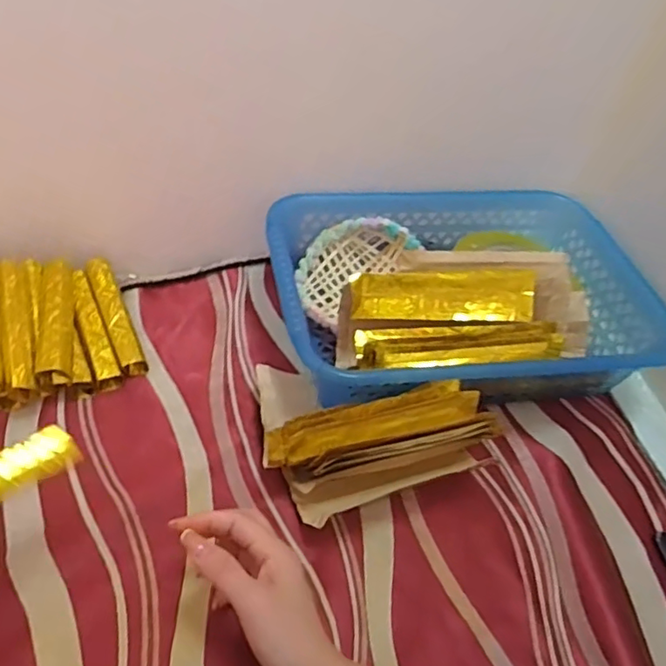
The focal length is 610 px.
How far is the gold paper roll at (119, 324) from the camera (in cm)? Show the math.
Endpoints: (93, 259), (137, 374)
Real size ~ 11.7 cm
Apparent size = sqrt((137 - 93)**2 + (374 - 259)**2) = 123 px
Distance = focal length * real size / apparent size = 610 * 11.7 / 123 = 58.0 cm
